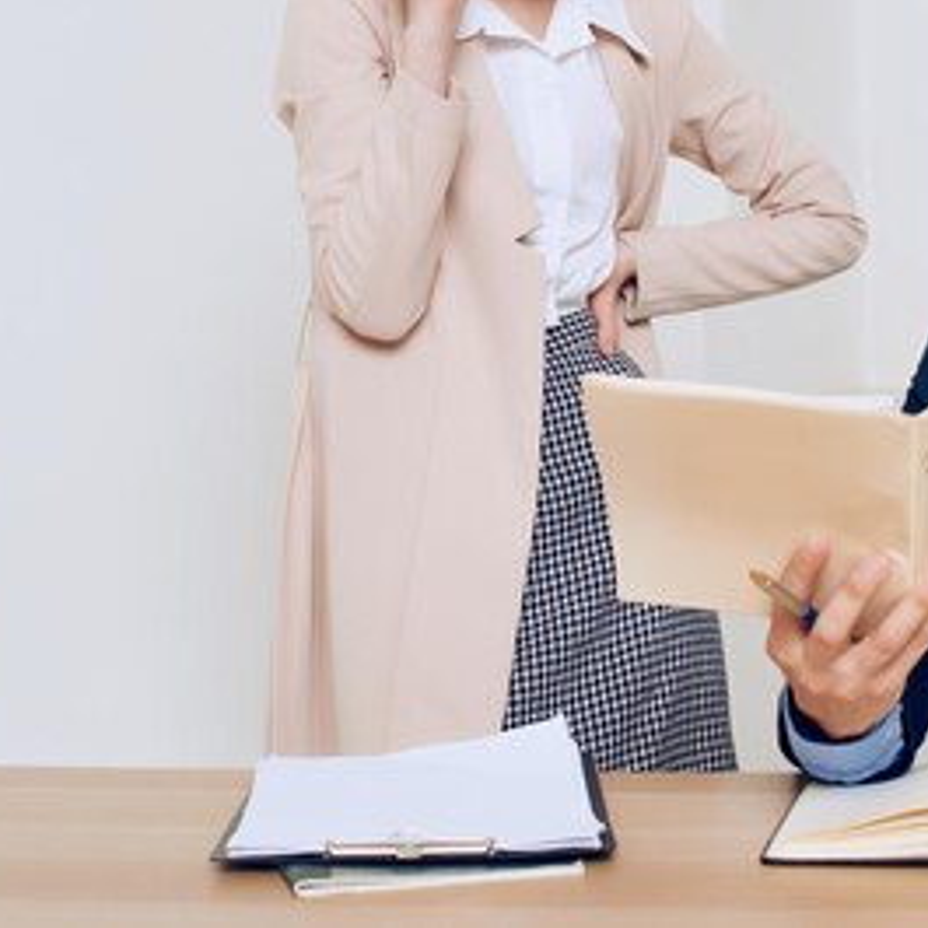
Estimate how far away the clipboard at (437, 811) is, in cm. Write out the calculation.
Opposite edges: (212, 856), (607, 806)
True size ≈ 24.7 cm
Size in pixels = √((607 - 212)² + (856 - 806)²) = 398 px
Focal length ≈ 2030 px
Depth = focal length · true size / size in pixels = 2030 · 24.7 / 398 = 126.0 cm
